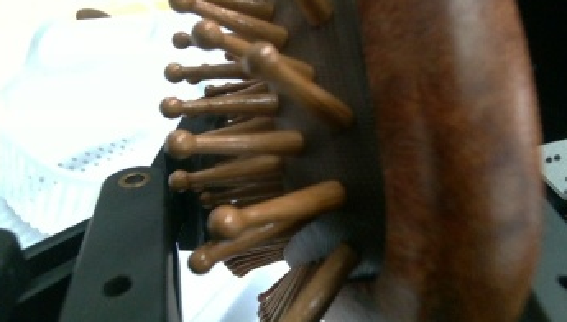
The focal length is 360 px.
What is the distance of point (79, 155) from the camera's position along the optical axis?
0.277 meters

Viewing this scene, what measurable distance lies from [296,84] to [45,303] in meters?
0.063

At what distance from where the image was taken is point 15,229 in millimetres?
224

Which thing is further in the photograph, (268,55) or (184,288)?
(184,288)

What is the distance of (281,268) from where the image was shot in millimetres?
326

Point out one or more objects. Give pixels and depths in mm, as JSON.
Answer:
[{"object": "basket", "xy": [74, 148], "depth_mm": 278}, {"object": "brush", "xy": [436, 148], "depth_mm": 48}]

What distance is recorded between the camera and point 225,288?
0.936 feet

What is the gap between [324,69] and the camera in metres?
0.074

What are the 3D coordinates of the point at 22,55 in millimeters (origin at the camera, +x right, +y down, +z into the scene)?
(-229, -93, 304)

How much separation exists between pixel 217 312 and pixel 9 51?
0.926 feet

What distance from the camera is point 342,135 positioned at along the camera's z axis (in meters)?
0.070

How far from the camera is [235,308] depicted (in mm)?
280

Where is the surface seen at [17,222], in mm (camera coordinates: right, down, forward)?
(-174, 40, 227)

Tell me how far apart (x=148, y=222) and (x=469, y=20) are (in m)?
0.064

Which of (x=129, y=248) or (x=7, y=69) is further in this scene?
(x=7, y=69)

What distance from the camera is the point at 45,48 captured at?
0.186 m

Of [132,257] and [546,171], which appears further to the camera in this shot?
[546,171]
